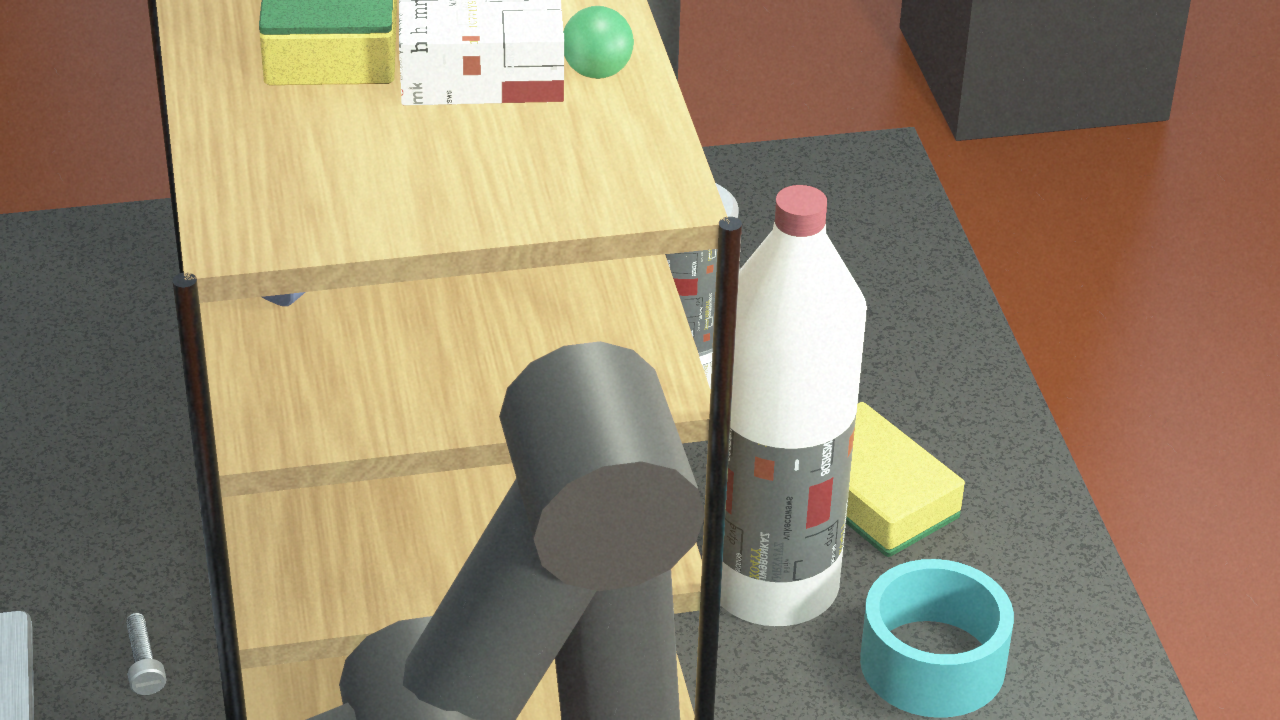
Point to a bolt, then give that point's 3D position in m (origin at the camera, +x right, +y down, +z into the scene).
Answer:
(144,664), at (-0.309, 0.190, 1.610)

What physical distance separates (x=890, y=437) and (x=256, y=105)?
0.566 m

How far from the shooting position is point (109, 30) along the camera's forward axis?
343.0 cm

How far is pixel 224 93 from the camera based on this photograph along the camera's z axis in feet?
4.613

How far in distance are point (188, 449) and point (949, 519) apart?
1.736 ft

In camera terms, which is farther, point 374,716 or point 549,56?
point 549,56

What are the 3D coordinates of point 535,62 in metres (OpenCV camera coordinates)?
(-0.056, -0.160, 1.388)

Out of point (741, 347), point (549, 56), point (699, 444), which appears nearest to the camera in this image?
point (549, 56)

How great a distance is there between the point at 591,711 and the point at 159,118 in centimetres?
228.8

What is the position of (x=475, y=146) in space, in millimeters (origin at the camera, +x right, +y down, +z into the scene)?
(-87, -114, 1372)

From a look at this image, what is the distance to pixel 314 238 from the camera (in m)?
1.308

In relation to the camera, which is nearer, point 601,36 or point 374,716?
point 374,716

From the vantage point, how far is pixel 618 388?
40.77 inches

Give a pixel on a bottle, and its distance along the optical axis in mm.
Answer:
(791, 419), 1564 mm

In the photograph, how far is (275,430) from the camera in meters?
1.394

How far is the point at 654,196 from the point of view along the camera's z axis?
1.341 metres

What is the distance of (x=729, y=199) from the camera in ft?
5.882

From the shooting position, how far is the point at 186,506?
175.5 cm

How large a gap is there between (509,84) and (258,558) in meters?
0.325
